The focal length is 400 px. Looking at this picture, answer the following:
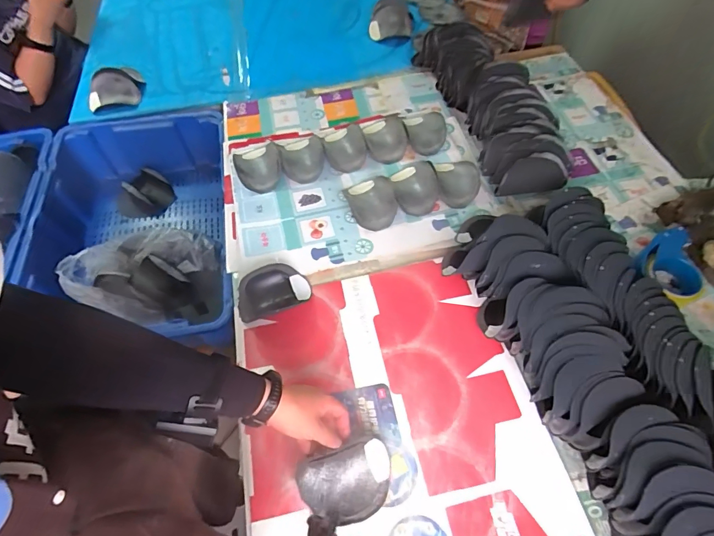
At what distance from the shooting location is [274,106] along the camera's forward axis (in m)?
1.117

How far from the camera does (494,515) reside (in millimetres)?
573

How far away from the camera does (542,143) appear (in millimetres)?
838

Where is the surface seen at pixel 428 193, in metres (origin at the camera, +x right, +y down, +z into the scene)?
(0.159, -0.167, 0.889)

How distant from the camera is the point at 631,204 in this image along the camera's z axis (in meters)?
0.902

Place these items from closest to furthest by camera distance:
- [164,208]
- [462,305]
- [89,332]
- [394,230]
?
[89,332] < [462,305] < [394,230] < [164,208]

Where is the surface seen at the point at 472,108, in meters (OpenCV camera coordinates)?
(0.288, -0.396, 0.988)

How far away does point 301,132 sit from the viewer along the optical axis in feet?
3.441

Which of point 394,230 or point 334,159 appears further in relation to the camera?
point 334,159

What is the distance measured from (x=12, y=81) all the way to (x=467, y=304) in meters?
1.533

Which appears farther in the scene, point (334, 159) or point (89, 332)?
point (334, 159)

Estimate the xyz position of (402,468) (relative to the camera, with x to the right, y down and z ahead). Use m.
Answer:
(0.069, 0.305, 0.604)

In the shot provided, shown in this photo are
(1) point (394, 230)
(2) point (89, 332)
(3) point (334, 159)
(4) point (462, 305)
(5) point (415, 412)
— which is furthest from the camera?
(3) point (334, 159)

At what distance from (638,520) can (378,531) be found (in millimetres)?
343

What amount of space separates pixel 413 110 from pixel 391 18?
411 millimetres

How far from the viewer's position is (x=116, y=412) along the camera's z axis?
0.422 m

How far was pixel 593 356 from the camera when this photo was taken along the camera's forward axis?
0.589 m

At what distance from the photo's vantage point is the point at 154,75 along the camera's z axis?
48.70 inches

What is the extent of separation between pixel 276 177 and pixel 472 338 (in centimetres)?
56.5

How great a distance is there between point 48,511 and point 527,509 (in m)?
0.581

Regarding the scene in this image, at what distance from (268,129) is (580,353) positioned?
88.2 cm

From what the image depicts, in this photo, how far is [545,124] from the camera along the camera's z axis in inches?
34.78

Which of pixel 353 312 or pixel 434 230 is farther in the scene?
pixel 434 230
